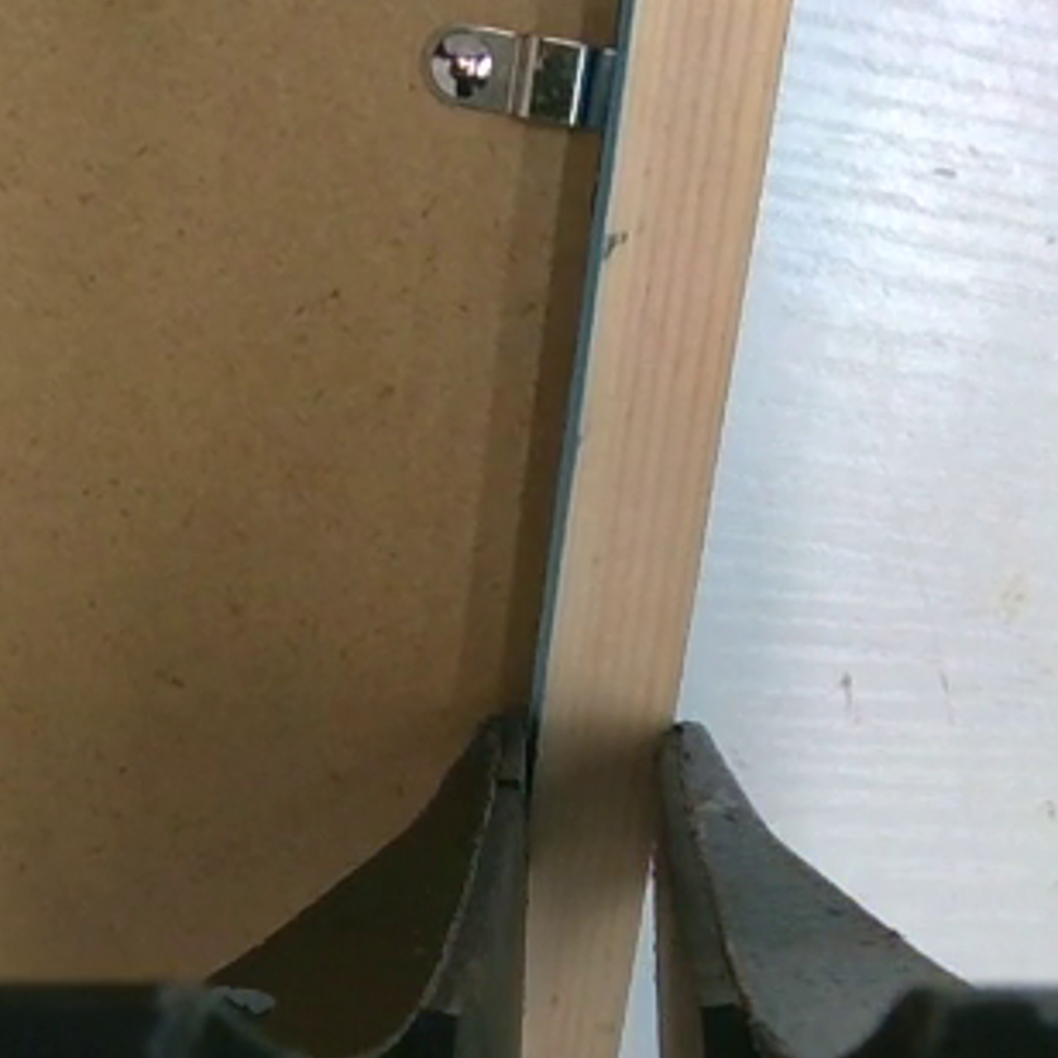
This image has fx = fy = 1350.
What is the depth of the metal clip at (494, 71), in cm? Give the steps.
True size ≈ 1.7 cm
Endpoints: (428, 60), (611, 91)
Size in the image = sqrt((611 - 428)^2 + (91 - 60)^2) = 186 px
Depth = focal length * true size / size in the image = 1350 * 1.7 / 186 = 12.3 cm
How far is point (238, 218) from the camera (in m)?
0.125
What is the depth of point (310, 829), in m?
0.150
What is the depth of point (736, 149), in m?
0.124
